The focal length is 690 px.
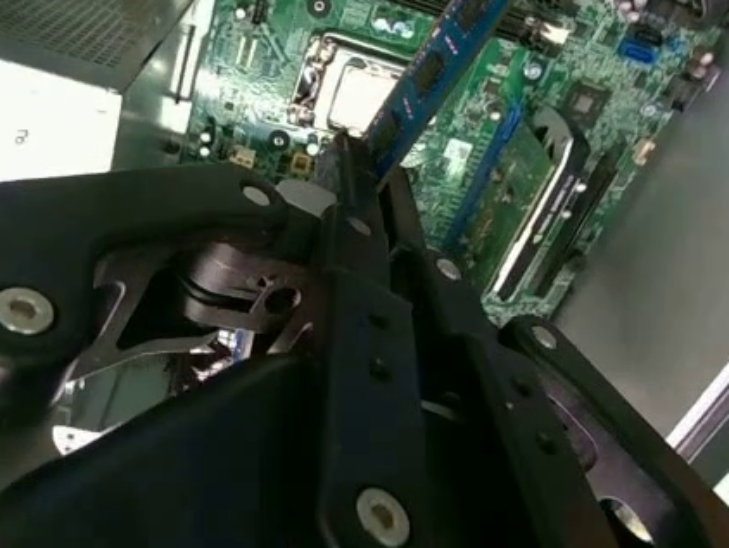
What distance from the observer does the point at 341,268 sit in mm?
108

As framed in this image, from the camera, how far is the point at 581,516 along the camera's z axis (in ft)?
0.260

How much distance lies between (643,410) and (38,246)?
1.058ft

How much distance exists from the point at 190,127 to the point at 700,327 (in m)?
0.266

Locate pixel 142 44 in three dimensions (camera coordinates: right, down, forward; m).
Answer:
(-0.082, -0.085, 0.243)

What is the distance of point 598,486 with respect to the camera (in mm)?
109

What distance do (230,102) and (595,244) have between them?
0.226m

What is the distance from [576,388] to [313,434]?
0.184 ft

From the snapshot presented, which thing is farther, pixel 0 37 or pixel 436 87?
pixel 0 37

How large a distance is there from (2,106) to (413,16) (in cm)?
20.2

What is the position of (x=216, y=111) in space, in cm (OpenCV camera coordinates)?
(-7.9, -8.6, 35.4)

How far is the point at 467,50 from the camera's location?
0.468 ft

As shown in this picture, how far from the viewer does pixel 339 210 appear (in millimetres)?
126

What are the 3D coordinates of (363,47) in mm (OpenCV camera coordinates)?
(-1, -113, 335)

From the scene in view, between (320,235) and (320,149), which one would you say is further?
(320,149)

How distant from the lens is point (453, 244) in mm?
390

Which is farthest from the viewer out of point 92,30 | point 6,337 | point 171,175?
point 92,30

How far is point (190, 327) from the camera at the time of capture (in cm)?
10.6

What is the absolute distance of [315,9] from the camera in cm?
32.6

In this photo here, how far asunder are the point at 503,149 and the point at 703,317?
0.121m

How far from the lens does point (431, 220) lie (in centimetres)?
39.8

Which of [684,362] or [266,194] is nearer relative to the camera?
[266,194]

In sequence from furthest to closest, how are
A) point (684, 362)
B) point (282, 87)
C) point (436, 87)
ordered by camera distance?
1. point (282, 87)
2. point (684, 362)
3. point (436, 87)
